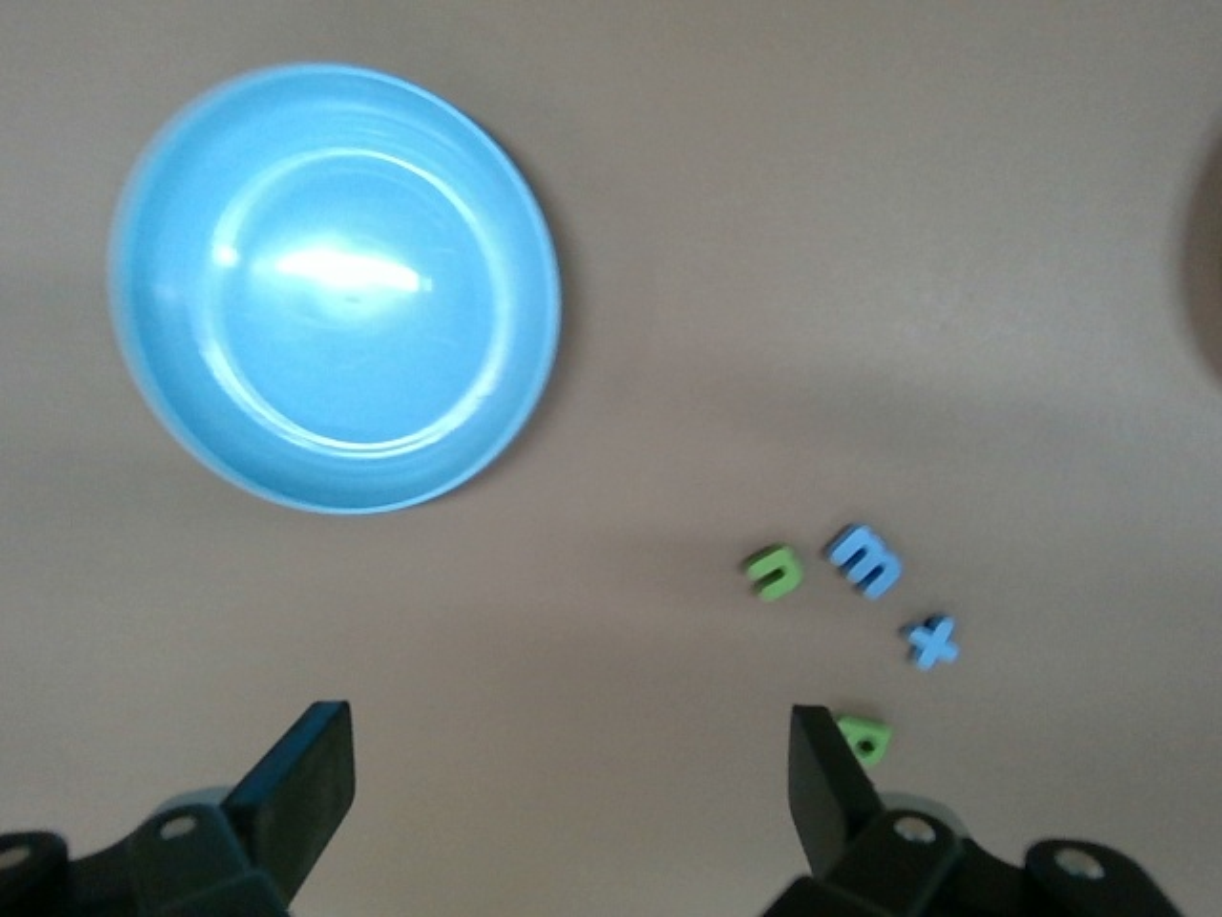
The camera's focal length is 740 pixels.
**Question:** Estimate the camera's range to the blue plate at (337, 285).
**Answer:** Roughly 35.0 centimeters from the viewpoint.

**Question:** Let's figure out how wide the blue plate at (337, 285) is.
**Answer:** My estimate is 19.9 centimeters.

